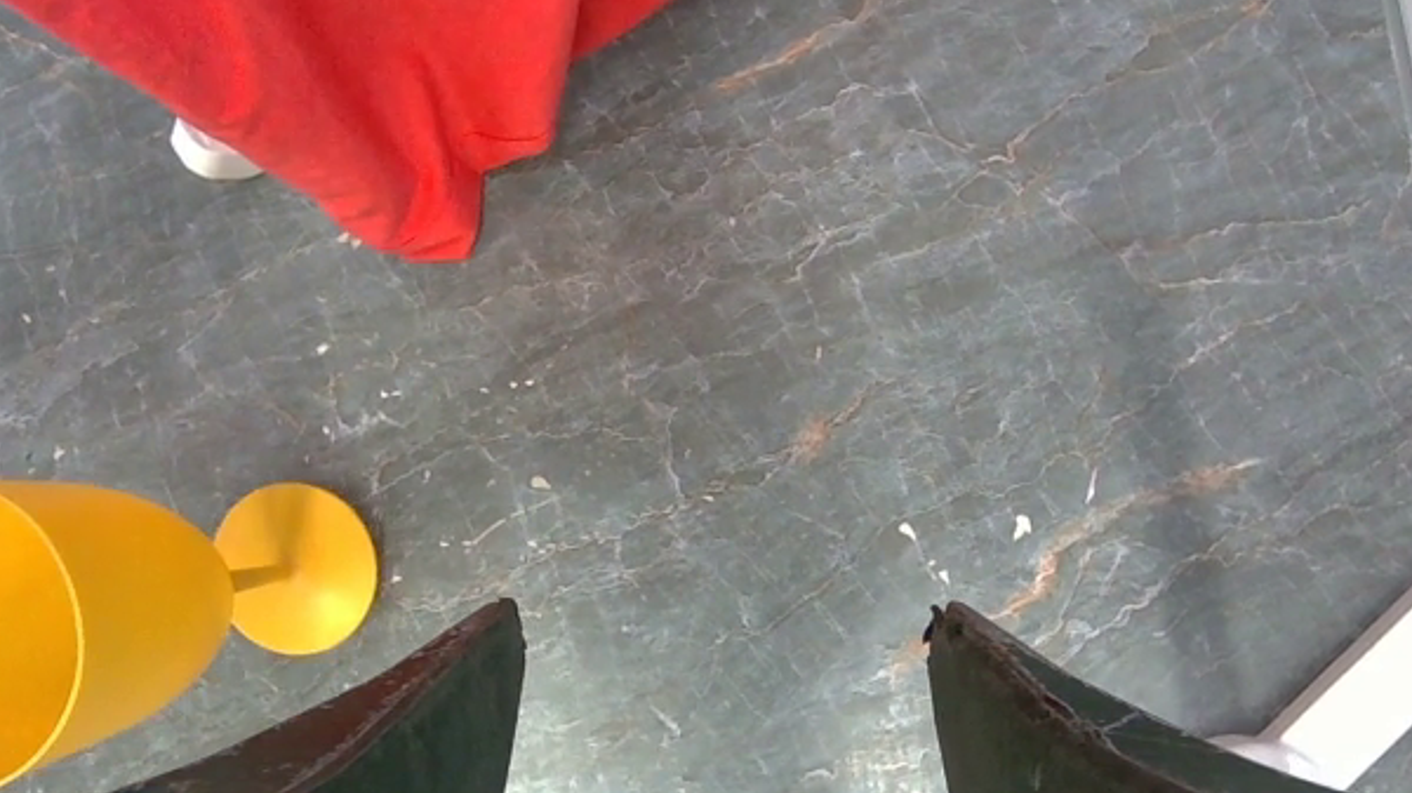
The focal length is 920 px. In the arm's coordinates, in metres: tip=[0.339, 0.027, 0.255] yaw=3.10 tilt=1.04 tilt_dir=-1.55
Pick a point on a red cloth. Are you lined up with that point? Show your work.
Red cloth: pixel (375, 85)
Spot straight below the gripper: (786, 652)
Error right in the image ≈ -0.141 m
Error up in the image ≈ 0.199 m
Image right, in the arm's axes = (cos(yaw), sin(yaw)) = (cos(3.10), sin(3.10)) = (-0.999, 0.042)
Image up, in the arm's axes = (-sin(yaw), cos(yaw)) = (-0.042, -0.999)
Move = error right × image right + error up × image up = -0.141 × (-0.999, 0.042) + 0.199 × (-0.042, -0.999) = (0.133, -0.205) m
New position = tip + move = (0.339, 0.027) + (0.133, -0.205) = (0.472, -0.178) m
Length of the move = √(0.133² + (-0.205)²) = 0.244 m
Lined up (within 0.02 m)? 0.244 ≥ 0.02, so no
